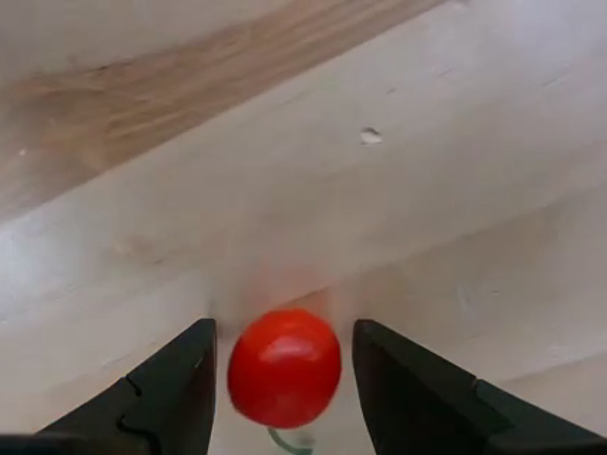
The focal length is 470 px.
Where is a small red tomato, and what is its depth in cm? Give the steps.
Position in the image: (284, 363)
Opposite edges: (266, 425), (304, 311)
Size in the image = √((304 - 266)² + (425 - 311)²) = 120 px
Actual size ≈ 2.6 cm
Depth = focal length · actual size / size in the image = 470 · 2.6 / 120 = 10.2 cm
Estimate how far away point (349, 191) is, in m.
0.09
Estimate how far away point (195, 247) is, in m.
0.10
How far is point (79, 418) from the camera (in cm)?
6.2
